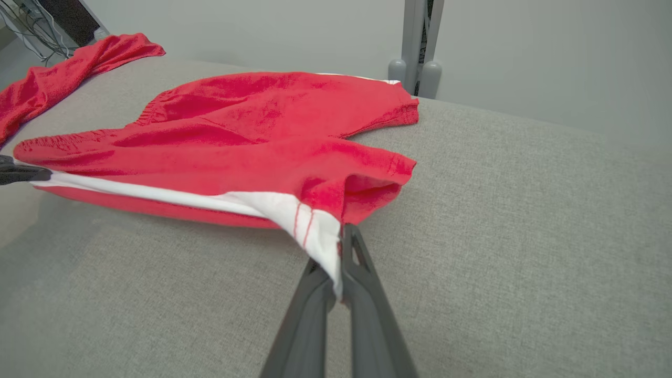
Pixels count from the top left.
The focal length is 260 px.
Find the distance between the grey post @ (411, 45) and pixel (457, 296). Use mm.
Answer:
Around 472 millimeters
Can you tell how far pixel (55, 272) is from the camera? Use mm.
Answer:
Around 237 millimeters
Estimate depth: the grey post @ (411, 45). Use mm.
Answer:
Around 496 millimeters
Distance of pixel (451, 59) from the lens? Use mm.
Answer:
Around 489 millimeters
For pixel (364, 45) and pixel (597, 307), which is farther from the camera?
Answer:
Pixel (364, 45)
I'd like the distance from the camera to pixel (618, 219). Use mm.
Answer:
Around 211 millimeters
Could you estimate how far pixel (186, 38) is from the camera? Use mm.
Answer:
Around 706 millimeters
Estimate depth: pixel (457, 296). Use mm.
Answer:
Around 189 millimeters
